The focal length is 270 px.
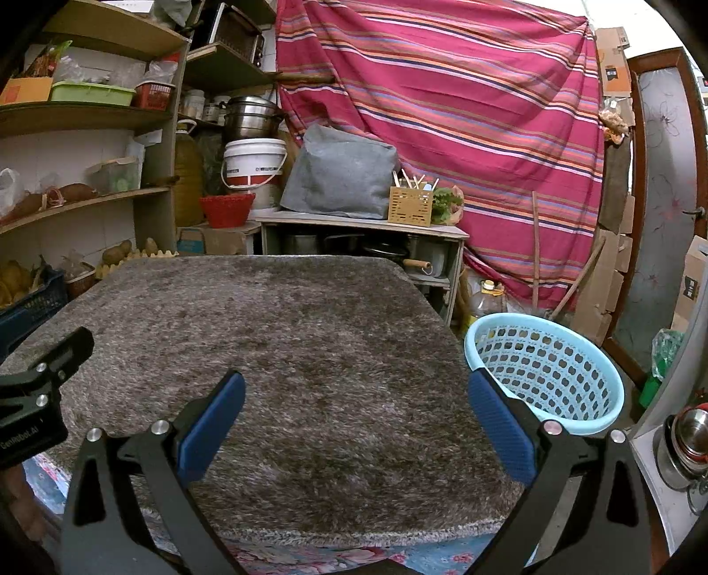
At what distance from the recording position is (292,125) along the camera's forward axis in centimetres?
117.9

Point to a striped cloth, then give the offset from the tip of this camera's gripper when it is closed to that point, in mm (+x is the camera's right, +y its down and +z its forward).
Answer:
(443,97), offset (416, -949, 875)

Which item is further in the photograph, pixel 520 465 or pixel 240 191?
pixel 240 191

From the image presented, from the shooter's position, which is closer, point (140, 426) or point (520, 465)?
point (520, 465)

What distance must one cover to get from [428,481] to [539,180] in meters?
1.508

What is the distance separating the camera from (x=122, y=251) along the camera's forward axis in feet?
2.448

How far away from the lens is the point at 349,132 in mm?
1097

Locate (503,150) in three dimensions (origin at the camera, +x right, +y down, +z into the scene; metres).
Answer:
(0.732, -0.690, 1.068)

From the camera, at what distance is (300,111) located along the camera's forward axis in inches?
44.97

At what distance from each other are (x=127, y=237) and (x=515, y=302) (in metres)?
1.942

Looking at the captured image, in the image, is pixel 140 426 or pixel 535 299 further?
pixel 535 299

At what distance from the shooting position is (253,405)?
0.212m

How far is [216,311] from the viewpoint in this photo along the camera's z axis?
1.215ft

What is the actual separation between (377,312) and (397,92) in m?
1.169

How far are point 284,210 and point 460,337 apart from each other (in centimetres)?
101.4

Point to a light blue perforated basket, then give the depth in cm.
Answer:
[549, 376], 36.2 cm

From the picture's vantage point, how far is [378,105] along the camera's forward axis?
3.495 feet

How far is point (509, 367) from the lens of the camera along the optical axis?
40.3cm

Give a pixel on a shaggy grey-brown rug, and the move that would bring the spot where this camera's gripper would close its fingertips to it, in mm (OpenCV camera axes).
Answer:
[288,336], offset (-82, 19, 193)

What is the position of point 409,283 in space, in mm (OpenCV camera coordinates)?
(105, -14, 516)
